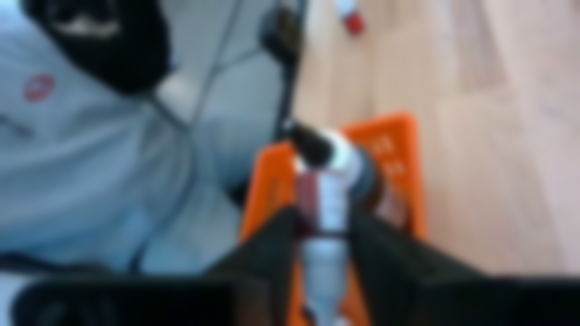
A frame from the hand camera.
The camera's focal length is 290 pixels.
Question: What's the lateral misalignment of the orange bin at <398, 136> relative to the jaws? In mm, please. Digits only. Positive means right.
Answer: 53

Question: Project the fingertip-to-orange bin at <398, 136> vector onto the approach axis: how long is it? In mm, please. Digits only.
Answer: 72

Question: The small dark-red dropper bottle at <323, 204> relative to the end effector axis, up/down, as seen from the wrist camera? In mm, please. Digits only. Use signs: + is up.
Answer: 10

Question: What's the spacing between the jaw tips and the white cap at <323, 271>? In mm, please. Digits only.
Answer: 24

